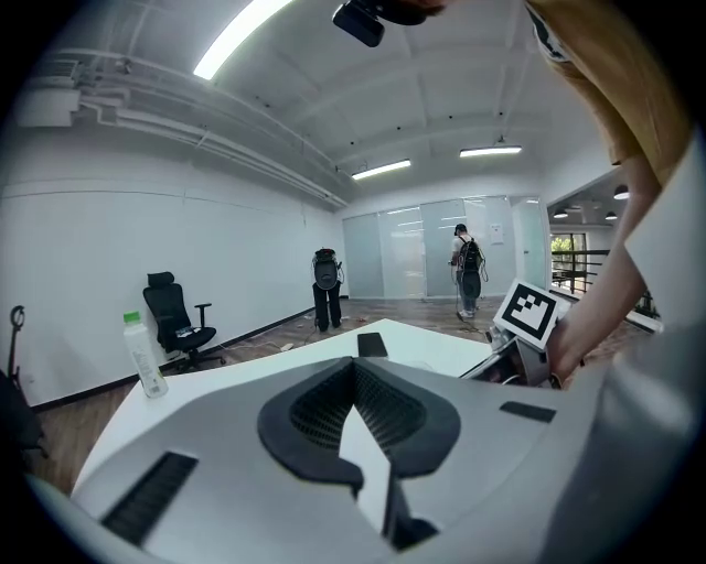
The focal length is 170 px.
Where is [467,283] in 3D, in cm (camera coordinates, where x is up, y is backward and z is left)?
(-8.5, -237.5, -186.2)

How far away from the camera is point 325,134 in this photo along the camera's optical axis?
9.265 feet

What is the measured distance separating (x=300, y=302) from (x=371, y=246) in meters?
2.435

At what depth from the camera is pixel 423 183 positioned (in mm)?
3801

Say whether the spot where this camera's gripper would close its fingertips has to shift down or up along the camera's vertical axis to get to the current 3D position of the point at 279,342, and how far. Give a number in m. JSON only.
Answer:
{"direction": "down", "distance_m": 0.918}

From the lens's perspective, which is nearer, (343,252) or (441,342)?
(441,342)

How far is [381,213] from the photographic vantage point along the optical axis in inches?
172.32

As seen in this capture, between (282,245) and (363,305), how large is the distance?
2.311m

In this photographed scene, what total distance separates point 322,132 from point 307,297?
365.0cm

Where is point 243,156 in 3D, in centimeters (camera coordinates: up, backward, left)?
(176.8, -184.0, 157.2)

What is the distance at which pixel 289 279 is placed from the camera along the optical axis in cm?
333.0

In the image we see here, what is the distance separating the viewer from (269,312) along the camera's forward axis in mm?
2857

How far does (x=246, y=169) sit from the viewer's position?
2.325m

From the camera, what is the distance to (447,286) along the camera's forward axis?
12.555ft

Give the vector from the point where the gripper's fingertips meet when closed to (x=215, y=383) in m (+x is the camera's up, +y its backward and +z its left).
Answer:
(-0.226, -0.212, 0.367)

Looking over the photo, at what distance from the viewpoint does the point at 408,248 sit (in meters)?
4.175

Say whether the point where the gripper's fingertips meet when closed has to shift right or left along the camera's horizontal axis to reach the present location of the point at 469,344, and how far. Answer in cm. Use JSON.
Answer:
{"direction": "right", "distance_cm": 34.3}

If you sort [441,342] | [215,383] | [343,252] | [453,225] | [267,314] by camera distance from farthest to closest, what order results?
[343,252] → [453,225] → [267,314] → [441,342] → [215,383]

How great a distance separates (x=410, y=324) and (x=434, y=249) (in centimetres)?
226.3

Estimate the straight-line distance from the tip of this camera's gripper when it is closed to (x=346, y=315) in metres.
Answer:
3.360

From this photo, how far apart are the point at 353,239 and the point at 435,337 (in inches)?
177.84

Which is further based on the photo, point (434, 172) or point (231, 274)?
point (434, 172)

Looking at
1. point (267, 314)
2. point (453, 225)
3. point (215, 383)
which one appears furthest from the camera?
point (453, 225)

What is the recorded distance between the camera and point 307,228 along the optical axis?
3.823 metres

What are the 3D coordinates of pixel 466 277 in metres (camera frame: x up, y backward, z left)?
(0.022, -2.383, -1.845)

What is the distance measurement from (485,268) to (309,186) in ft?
14.497

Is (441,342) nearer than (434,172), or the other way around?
(441,342)
